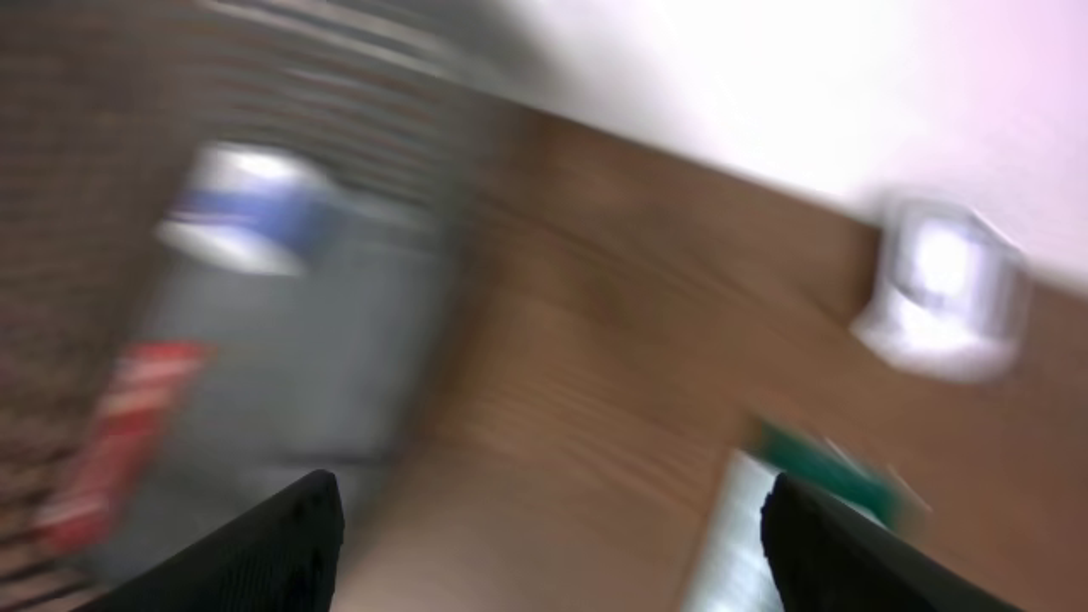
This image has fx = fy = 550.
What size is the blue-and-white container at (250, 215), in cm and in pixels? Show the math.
Actual size ≈ 11.3 cm
Edges: (226, 268), (276, 150)
Size in the image = √((276 − 226)² + (268 − 150)²) = 128 px
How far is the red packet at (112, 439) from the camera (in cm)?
42.1
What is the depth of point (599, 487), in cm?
47.6
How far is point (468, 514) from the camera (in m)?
0.46
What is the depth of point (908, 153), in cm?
49.1
